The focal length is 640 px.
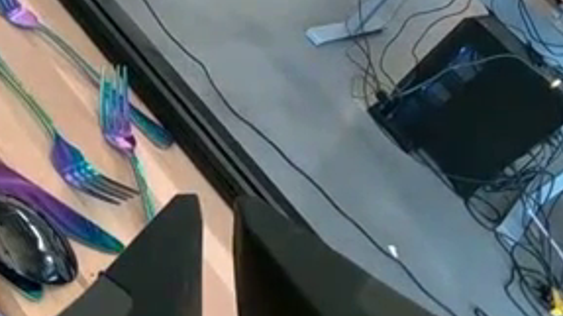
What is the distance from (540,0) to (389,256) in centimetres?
114.1

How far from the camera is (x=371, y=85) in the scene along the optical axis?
2.66 meters

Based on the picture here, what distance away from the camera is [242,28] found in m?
2.32

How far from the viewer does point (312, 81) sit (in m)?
2.38

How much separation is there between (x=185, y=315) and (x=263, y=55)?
2238mm

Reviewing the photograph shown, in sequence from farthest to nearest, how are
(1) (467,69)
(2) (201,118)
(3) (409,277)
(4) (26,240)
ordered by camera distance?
1. (1) (467,69)
2. (3) (409,277)
3. (2) (201,118)
4. (4) (26,240)

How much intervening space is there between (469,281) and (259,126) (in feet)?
2.65

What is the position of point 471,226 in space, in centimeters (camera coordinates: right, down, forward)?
(63.4, 22.9, 236.9)

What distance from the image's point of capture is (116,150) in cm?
43.1

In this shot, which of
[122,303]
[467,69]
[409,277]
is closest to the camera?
[122,303]

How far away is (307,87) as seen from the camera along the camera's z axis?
2.32 metres

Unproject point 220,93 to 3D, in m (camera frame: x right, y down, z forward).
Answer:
(-0.190, -0.199, 1.952)

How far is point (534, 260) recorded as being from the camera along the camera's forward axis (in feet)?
8.17

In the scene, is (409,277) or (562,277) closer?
(409,277)

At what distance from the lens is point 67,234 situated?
358mm

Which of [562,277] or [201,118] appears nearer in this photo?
[201,118]

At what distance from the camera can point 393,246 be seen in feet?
6.56

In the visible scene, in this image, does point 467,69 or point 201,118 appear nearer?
point 201,118

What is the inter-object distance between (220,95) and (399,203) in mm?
690

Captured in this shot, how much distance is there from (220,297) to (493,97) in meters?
2.09

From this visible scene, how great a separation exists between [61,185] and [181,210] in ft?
1.02

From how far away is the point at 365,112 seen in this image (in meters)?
2.46

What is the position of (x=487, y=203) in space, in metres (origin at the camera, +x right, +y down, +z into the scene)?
(0.738, 0.159, 2.548)
